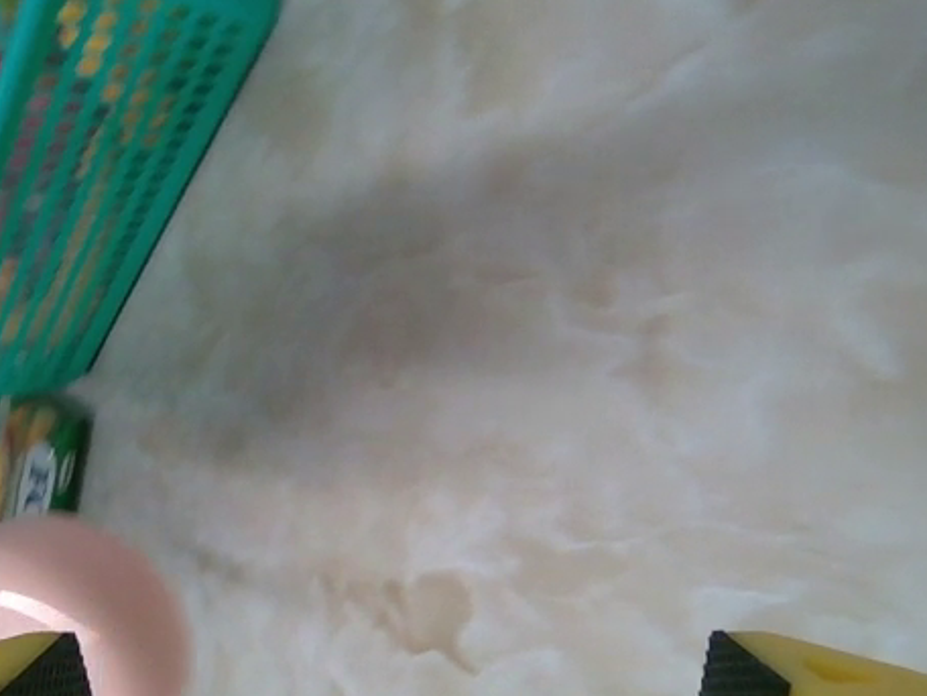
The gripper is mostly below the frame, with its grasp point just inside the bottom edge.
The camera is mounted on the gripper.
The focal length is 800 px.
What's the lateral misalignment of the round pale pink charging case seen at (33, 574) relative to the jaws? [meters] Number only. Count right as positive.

-0.062

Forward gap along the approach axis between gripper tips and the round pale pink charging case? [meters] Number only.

0.038

